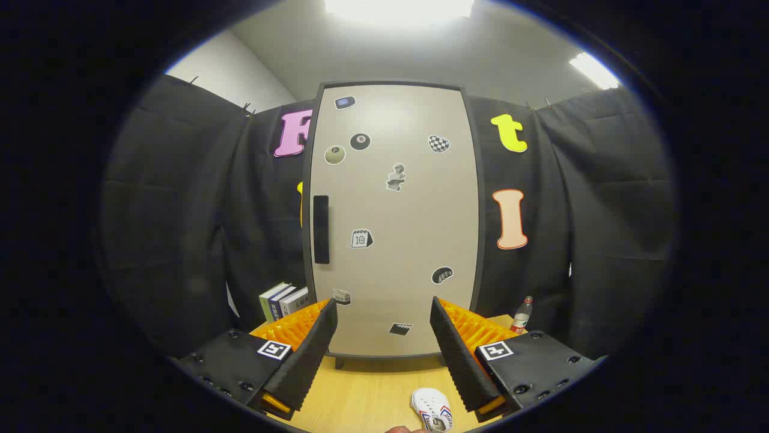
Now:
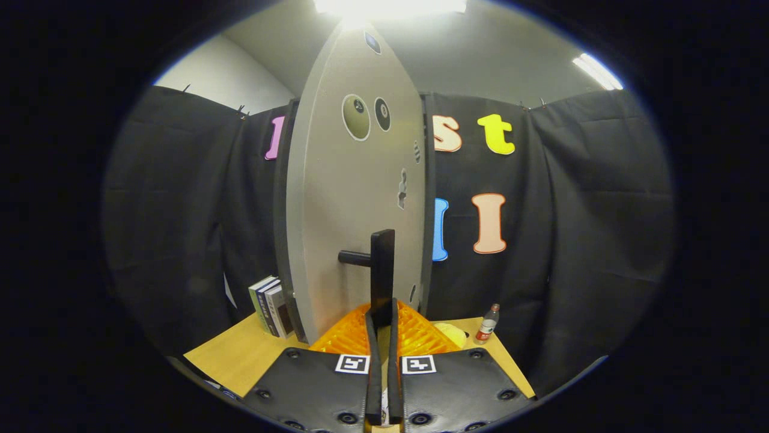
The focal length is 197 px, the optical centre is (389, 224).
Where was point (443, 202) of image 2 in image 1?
hidden
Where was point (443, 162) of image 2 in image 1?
hidden
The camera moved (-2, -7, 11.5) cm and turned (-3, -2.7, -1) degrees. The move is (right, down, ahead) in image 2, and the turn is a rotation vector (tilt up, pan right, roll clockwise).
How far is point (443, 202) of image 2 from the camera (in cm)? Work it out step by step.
Same point in image 1: hidden, so can't triangulate
Depth by eye ≈ 50.0 cm
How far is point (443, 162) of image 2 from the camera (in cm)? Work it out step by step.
Same point in image 1: hidden, so can't triangulate
Depth by eye ≈ 49.2 cm
